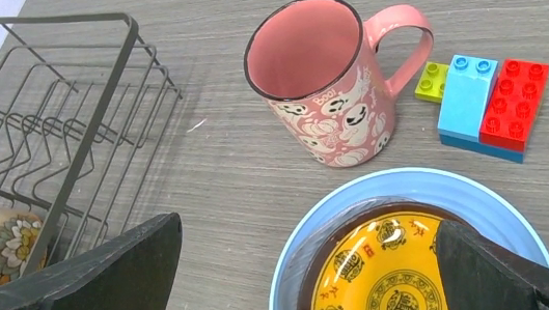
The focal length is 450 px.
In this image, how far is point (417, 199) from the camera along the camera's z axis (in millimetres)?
325

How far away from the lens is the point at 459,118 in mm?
324

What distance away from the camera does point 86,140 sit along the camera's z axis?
0.38 meters

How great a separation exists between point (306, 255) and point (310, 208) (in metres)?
0.05

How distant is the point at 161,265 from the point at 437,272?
0.732 ft

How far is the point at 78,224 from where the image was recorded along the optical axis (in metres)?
0.50

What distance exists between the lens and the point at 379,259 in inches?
12.86

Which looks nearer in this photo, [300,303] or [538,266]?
[538,266]

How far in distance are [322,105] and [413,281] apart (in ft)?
0.46

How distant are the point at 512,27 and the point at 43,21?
454 millimetres

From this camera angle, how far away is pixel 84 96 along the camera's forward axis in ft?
1.93

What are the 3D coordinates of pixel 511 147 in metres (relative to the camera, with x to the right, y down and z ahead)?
(0.171, -0.005, 0.311)

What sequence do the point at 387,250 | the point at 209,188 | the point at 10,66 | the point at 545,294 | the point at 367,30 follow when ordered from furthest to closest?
the point at 10,66 → the point at 209,188 → the point at 387,250 → the point at 367,30 → the point at 545,294

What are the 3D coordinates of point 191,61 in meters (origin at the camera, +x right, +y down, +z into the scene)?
(-0.094, -0.107, 0.534)

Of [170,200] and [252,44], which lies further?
[170,200]

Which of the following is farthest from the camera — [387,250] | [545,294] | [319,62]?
[319,62]

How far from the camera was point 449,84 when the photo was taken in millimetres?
323

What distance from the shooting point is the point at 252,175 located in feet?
1.40

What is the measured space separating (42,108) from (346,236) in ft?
1.54

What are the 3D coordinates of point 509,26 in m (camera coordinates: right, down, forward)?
(0.204, -0.112, 0.378)

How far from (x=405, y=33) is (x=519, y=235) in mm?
223

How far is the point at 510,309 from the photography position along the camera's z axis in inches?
3.49

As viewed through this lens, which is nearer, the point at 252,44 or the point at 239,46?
the point at 252,44
